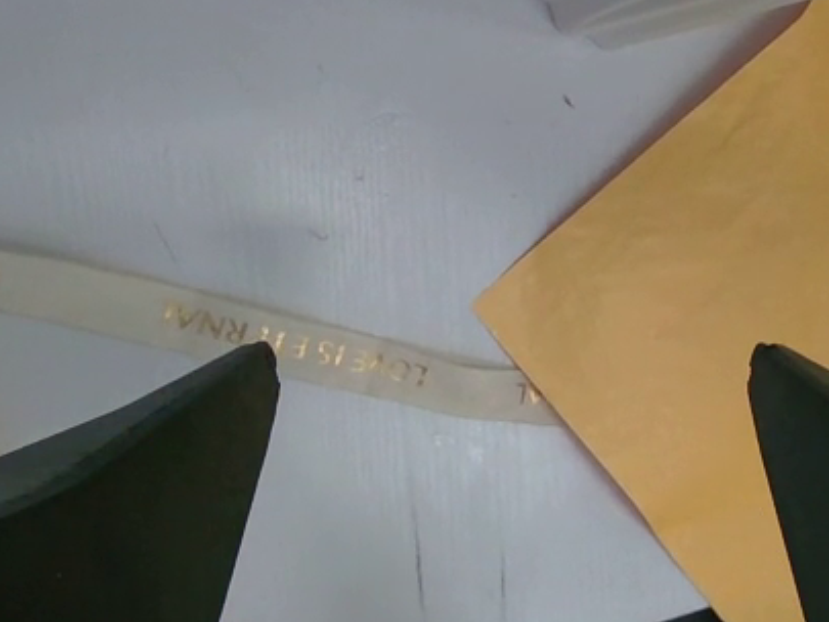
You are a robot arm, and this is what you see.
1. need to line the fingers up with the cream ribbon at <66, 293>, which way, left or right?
From what I can see, left.
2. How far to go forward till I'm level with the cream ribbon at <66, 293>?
Something like 3.7 inches.
